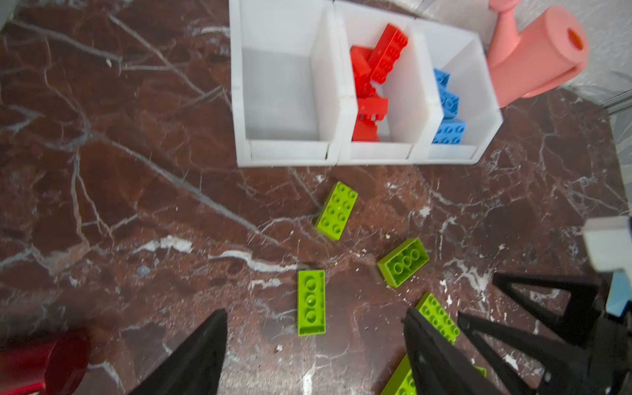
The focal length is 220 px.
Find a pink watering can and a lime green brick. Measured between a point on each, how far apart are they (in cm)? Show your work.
Pink watering can: pixel (534, 59), depth ≈ 35.5 cm
Lime green brick: pixel (343, 196), depth ≈ 28.6 cm
Gap across the image ≈ 37.7 cm
Depth gap = 35.5 - 28.6 = 6.9 cm
Total distance = sqrt(gap across the image^2 + depth gap^2) = sqrt(37.7^2 + 6.9^2) = 38.3 cm
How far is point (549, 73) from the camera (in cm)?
36.0
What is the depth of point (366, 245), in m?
0.302
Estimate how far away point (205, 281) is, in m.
0.241
